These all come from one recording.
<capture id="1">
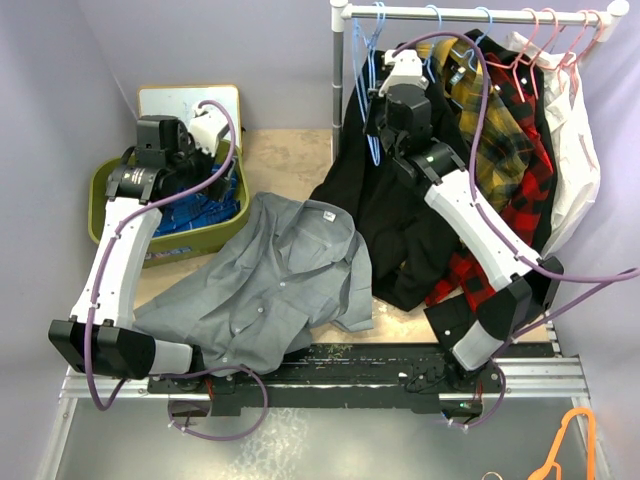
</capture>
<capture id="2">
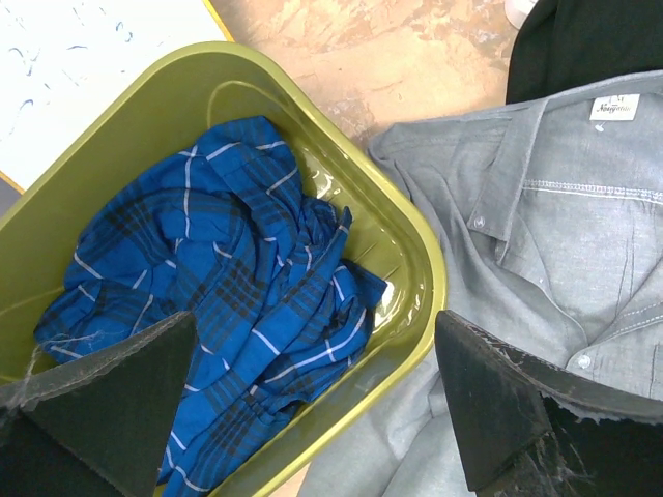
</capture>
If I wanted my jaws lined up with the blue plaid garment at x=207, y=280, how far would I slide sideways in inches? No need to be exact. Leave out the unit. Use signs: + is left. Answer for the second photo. 4
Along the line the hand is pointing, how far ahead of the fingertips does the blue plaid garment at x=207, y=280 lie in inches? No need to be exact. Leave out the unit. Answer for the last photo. 6
